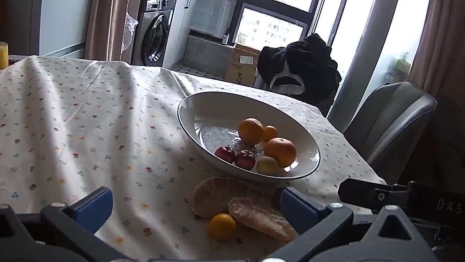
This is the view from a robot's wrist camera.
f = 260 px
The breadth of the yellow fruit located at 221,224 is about 2.5 cm.
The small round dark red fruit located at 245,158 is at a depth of 30.7 cm.
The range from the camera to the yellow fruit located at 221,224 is 21.8 cm.
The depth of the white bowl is 38.6 cm.
